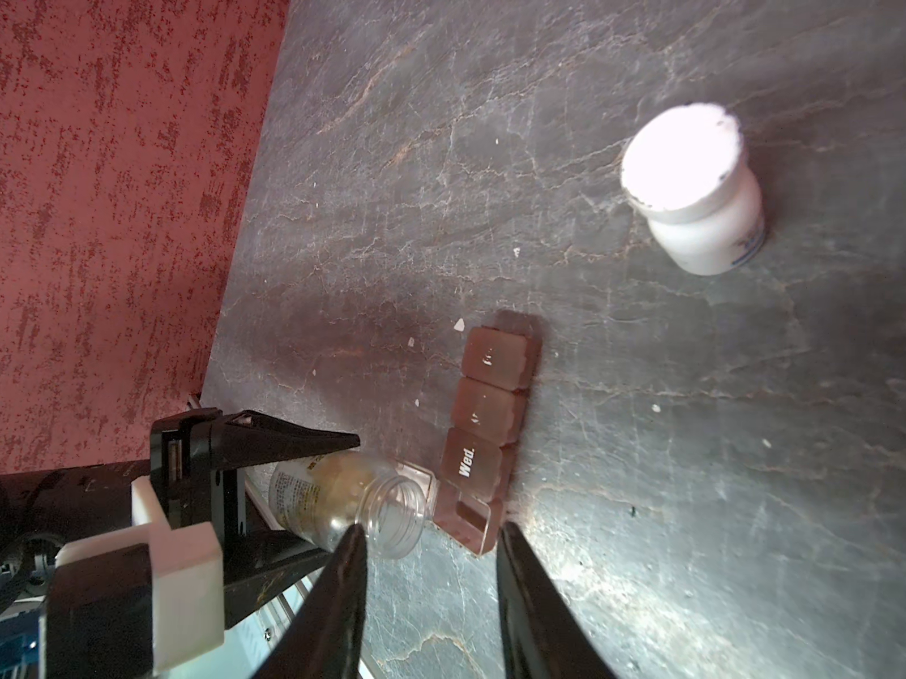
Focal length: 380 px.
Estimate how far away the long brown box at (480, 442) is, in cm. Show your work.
Real span ≈ 11.2 cm
Opposite edges: (460, 542), (503, 332)
Span in pixels = sqrt((503 - 460)^2 + (542 - 332)^2) = 214 px
Distance = focal length * real span / span in pixels = 380 * 11.2 / 214 = 19.9 cm
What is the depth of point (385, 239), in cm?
33.8
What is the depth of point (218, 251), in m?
0.668
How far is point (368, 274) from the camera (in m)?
0.350
